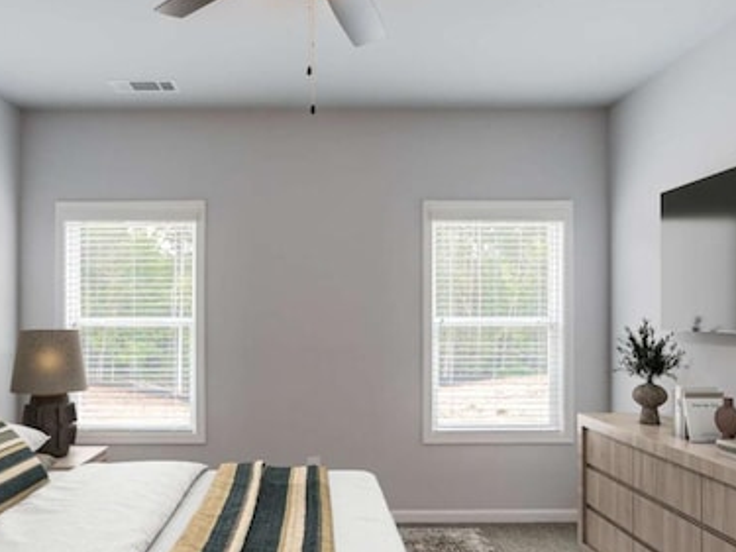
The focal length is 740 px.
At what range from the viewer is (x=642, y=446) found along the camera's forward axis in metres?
3.54

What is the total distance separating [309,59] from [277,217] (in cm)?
119

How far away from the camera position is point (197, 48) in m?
3.75

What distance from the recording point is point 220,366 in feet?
15.6

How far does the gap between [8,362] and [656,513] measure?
379cm

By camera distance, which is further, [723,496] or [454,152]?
[454,152]

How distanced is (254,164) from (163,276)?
0.96 m

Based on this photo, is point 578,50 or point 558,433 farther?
point 558,433

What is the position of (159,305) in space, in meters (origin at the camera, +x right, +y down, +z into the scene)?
(-1.39, 0.20, 4.78)

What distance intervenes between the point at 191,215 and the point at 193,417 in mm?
1341

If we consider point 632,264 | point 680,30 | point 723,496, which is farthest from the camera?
point 632,264

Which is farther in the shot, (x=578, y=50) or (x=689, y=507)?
(x=578, y=50)

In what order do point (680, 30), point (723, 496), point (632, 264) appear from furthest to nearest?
point (632, 264) → point (680, 30) → point (723, 496)

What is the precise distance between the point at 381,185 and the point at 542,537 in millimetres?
2438

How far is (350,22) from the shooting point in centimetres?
248

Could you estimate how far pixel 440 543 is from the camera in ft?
14.3

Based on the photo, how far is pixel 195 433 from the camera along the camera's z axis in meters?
4.73

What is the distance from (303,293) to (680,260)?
86.8 inches

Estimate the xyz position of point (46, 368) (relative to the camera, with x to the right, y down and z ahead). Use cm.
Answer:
(-178, 51, 388)

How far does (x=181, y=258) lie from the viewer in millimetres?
4795

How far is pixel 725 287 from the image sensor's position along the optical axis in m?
3.54

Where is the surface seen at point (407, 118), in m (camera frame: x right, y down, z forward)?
(0.24, -1.04, 4.97)

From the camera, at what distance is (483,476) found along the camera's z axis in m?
4.93
